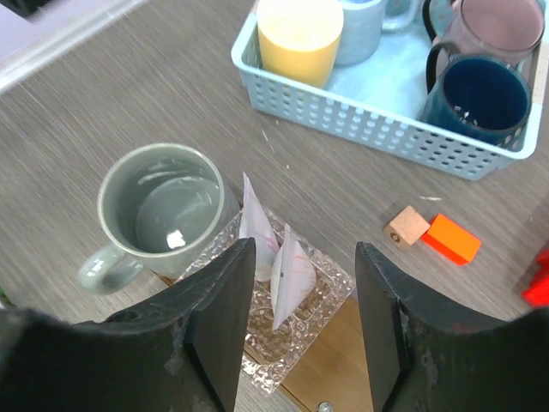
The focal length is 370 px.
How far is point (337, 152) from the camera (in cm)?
41.6
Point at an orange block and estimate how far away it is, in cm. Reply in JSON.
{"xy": [451, 239], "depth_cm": 36.5}
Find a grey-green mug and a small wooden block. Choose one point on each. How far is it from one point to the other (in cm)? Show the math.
Grey-green mug: at (163, 206), depth ≈ 35.3 cm
Small wooden block: at (408, 226), depth ≈ 36.3 cm
Difference in the image plane ≈ 23.7 cm
Depth difference = 36.3 − 35.3 = 1.0 cm
Total distance = √(difference in the image plane² + depth difference²) = √(23.7² + 1.0²) = 23.7 cm
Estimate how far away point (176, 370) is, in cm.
6.4
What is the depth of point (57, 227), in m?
0.37
